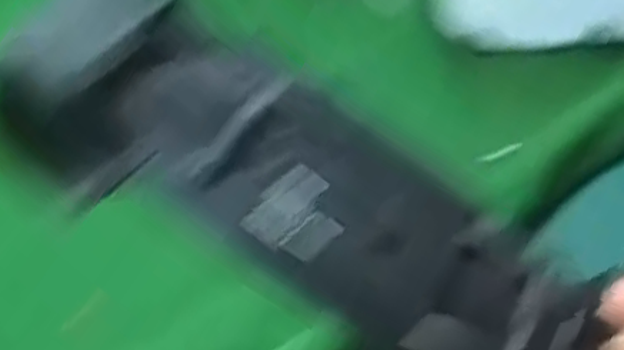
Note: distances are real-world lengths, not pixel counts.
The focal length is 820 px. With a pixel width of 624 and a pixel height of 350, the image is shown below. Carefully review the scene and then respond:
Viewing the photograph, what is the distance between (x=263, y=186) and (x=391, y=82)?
1.149 feet

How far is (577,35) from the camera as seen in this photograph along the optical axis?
48.3 cm

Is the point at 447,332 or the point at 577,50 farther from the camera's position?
the point at 577,50

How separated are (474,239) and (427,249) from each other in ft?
0.060

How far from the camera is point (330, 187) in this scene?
0.225 m

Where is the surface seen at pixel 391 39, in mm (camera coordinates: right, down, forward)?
(51, -86, 531)

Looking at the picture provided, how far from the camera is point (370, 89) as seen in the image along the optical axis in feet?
1.868

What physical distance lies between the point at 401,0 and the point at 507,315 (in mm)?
337

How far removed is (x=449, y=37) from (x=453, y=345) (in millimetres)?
324

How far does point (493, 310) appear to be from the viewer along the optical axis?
0.705 feet

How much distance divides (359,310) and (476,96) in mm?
344

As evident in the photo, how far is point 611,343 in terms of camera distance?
0.245 m

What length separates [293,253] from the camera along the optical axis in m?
0.212

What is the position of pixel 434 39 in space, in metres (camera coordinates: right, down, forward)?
(0.076, -0.083, 0.512)

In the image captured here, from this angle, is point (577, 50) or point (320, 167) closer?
point (320, 167)

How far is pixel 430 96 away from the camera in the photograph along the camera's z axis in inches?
21.58

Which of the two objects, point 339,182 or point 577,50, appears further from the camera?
point 577,50

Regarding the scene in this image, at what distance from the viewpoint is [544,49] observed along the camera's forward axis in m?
0.502

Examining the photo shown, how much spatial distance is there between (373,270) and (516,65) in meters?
0.324

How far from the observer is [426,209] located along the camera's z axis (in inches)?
9.34

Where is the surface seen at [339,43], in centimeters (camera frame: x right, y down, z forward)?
(1.8, -8.7, 55.9)
